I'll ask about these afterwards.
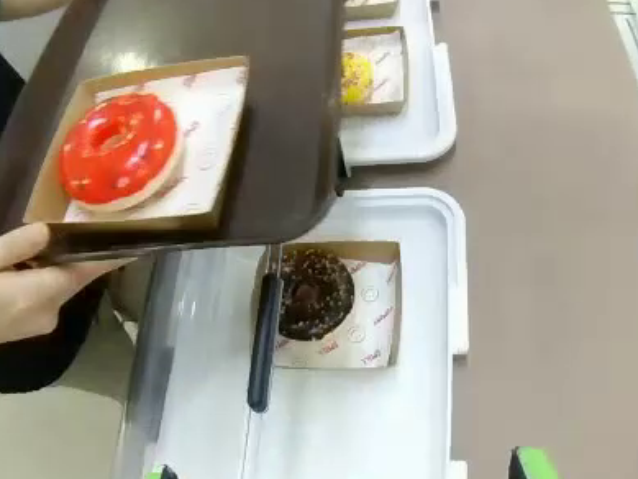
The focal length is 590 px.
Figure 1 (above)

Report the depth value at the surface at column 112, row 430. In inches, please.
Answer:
57.9
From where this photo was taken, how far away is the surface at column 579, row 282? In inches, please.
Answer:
22.0
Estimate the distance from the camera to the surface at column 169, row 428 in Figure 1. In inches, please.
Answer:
21.6
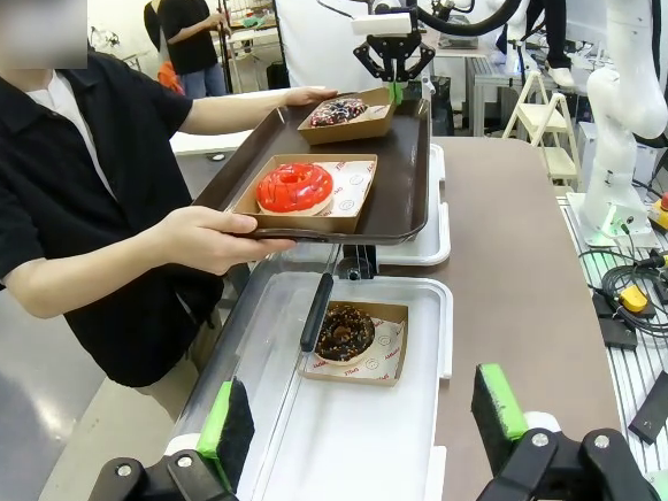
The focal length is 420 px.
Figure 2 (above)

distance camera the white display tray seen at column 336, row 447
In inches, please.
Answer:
18.2
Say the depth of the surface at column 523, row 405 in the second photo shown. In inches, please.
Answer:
18.9
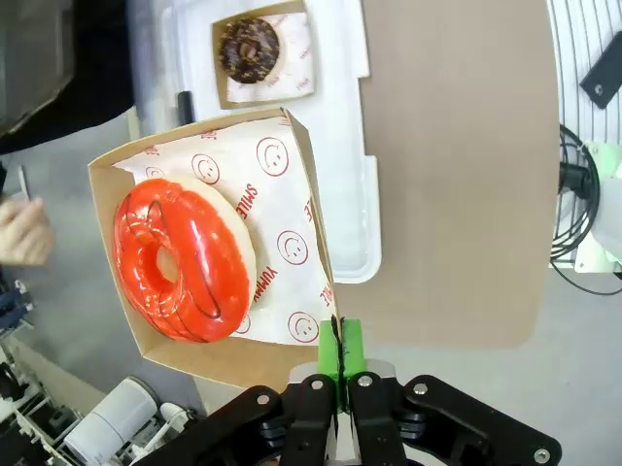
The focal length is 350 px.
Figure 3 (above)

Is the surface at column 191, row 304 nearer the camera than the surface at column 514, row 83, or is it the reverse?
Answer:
surface at column 191, row 304
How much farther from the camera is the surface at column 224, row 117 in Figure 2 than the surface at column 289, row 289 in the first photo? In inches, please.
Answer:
6.1
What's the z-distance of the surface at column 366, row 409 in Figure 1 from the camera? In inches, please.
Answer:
20.9
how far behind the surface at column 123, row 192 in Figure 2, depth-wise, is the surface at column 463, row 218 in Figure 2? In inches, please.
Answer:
9.2
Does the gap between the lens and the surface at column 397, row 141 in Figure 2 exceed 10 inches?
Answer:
Yes.
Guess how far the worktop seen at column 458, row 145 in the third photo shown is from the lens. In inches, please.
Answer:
16.1
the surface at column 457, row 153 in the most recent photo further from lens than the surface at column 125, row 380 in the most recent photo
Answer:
No.
